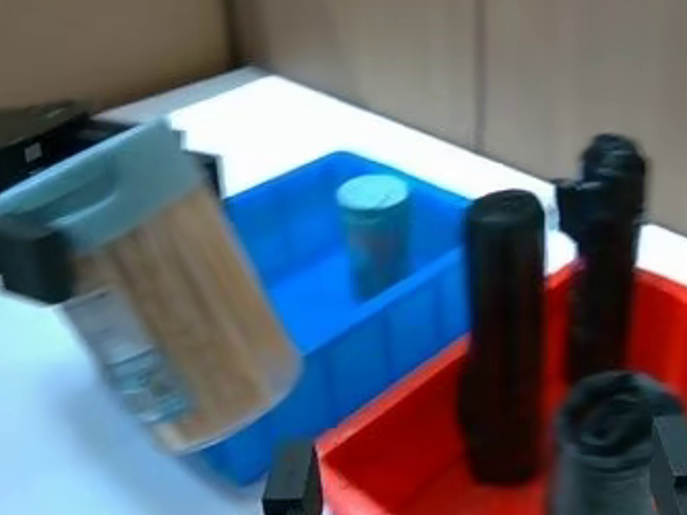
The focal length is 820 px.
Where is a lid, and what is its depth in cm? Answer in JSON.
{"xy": [108, 187], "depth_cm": 19.2}
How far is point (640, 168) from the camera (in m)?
0.44
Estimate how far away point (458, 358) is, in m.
0.43
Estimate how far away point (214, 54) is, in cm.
96.8
